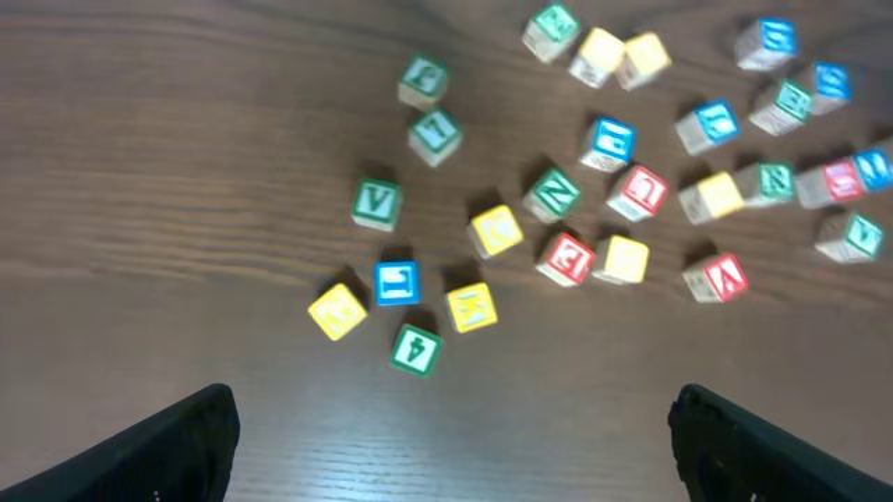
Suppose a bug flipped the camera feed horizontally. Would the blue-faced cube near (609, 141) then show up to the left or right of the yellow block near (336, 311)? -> left
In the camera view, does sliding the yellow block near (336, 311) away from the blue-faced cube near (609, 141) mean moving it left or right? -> left
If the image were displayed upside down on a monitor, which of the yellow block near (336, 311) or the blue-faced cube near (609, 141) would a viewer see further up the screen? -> the yellow block
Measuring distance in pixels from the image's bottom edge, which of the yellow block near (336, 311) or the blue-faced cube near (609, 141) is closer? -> the yellow block
